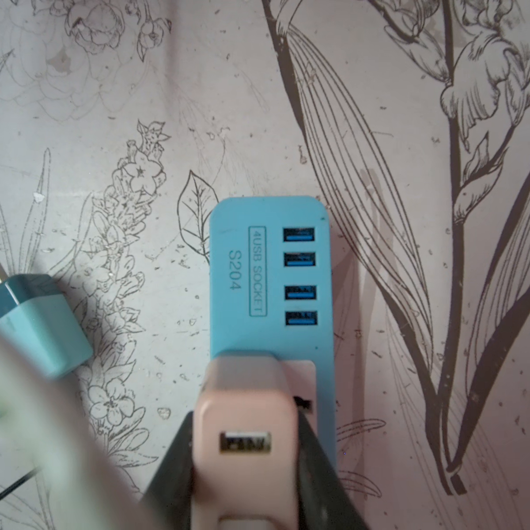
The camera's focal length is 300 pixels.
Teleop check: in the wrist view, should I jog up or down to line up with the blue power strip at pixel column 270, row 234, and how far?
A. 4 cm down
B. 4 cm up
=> B
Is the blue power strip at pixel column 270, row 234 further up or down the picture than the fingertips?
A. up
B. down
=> A
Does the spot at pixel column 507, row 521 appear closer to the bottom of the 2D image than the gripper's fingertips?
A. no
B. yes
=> B
